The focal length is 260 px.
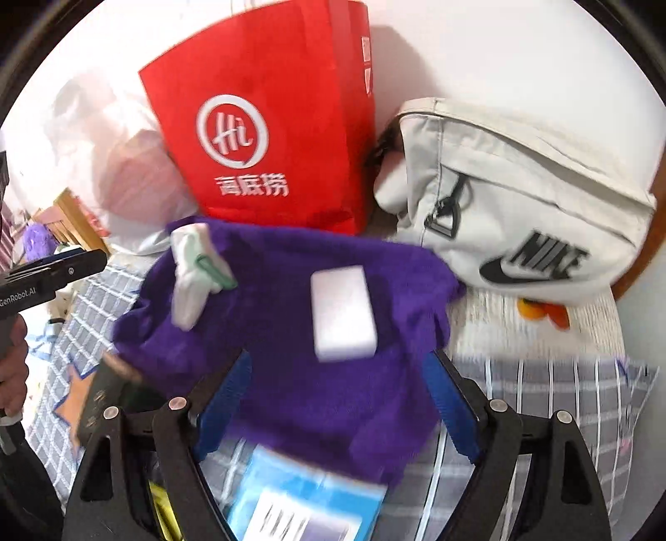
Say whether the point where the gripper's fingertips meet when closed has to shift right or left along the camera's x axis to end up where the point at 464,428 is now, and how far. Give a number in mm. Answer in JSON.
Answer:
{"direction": "right", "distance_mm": 40}

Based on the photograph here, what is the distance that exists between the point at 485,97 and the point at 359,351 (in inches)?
12.24

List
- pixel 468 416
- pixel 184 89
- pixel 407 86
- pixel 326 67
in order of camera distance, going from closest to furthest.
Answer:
pixel 468 416
pixel 326 67
pixel 184 89
pixel 407 86

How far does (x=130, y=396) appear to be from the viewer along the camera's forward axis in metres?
0.157

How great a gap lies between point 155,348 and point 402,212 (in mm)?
321

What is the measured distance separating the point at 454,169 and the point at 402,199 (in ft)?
0.219

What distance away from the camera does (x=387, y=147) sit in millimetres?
258

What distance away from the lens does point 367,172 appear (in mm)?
260

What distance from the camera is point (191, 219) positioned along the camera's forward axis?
1.032ft

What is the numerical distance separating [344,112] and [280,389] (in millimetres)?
242

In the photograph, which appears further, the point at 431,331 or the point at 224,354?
the point at 224,354

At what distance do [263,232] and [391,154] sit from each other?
17.1 cm

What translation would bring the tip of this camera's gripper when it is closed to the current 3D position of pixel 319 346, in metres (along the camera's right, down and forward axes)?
(-0.016, 0.015, 0.078)

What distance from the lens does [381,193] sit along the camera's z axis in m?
0.249

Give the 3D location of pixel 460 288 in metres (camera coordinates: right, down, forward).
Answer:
(0.128, 0.005, 0.249)

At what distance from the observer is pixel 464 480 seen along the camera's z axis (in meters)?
0.141

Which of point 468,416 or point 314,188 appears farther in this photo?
point 314,188

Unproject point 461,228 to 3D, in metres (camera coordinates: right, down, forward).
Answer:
(0.111, -0.050, 0.209)

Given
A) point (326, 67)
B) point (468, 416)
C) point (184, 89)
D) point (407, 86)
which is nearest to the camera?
point (468, 416)

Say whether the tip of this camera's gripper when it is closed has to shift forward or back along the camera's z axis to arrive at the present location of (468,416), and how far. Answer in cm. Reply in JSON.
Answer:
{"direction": "back", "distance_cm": 6.3}

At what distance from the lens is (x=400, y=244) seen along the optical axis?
0.247m

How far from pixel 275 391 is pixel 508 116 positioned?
322mm

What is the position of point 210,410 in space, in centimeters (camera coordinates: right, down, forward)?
(-4.1, 4.0, 6.7)

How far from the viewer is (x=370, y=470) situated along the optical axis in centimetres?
13.0

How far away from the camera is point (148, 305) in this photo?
248 mm

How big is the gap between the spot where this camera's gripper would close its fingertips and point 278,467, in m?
0.086

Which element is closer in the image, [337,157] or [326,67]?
[326,67]
